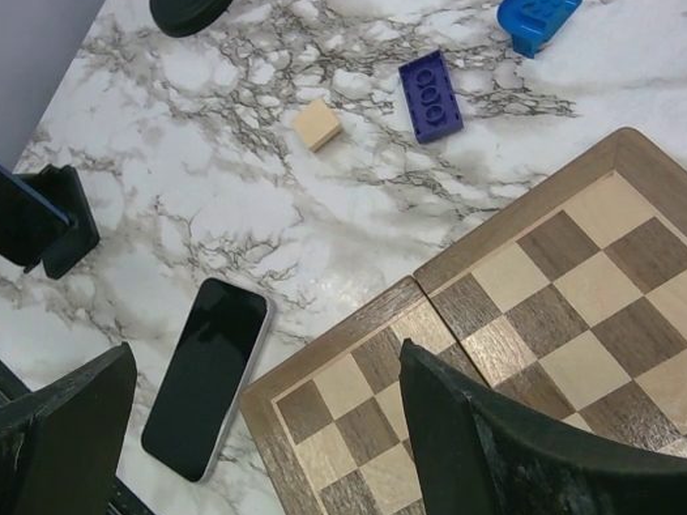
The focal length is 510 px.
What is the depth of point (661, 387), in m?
0.24
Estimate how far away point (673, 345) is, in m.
0.24
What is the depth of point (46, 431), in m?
0.10
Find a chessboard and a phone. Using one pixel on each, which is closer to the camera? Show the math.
Chessboard: at (563, 305), depth ≈ 27.1 cm
Phone: at (226, 324), depth ≈ 38.8 cm
Compare the depths: 27.1 < 38.8
Closer to the camera: chessboard
